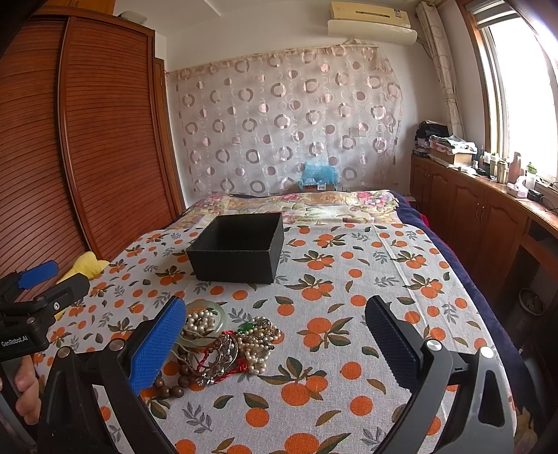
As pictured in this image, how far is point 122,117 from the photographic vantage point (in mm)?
854

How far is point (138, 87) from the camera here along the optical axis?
36.07 inches

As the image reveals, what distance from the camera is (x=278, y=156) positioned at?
2.085m

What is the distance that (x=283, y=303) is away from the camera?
26.9 cm

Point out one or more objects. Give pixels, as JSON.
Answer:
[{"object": "open black box", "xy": [238, 246]}, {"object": "pale green bangle", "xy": [210, 307]}]

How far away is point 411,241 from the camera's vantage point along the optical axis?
1.182 feet

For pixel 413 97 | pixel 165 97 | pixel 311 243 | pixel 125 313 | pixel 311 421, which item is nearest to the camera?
pixel 311 421

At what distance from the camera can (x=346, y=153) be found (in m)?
1.981

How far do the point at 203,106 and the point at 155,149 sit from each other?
3.447 feet

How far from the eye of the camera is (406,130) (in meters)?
1.758

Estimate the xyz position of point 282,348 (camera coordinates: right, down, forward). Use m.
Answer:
(0.004, 0.129, 0.207)

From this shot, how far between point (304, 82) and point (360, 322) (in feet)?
6.931

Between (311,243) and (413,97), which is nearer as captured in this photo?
(311,243)

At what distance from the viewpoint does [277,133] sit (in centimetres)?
198.9

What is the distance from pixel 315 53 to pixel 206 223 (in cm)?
183.0

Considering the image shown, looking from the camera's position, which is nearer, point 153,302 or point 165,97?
point 153,302

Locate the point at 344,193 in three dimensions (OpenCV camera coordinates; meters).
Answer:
(0.439, -0.231, 1.430)

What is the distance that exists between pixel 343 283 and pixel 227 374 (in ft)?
0.634
